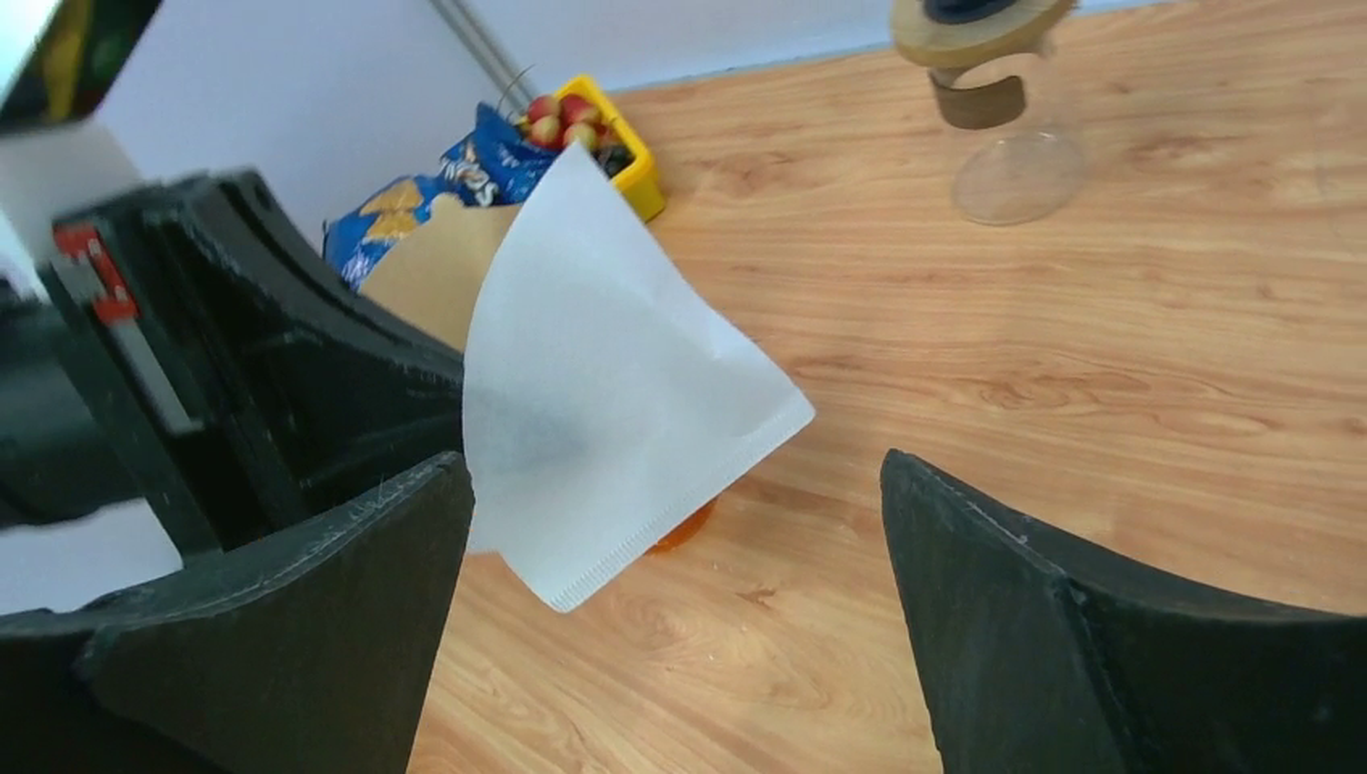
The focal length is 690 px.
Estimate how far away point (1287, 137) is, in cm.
39.5
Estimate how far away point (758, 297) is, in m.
0.54
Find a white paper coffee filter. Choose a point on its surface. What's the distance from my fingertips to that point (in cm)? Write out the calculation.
Where the fingertips would meet: at (648, 466), depth ≈ 14.9 cm
White paper coffee filter: at (634, 403), depth ≈ 21.4 cm
Forward = object depth - fingertip depth = 21.4 - 14.9 = 6.5 cm
Right of the fingertips ≈ -0.7 cm
Down from the fingertips ≈ -1.2 cm
Distance = √(forward² + right² + down²) = √(6.5² + (-0.7)² + (-1.2)²) = 6.6 cm
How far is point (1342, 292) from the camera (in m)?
0.34
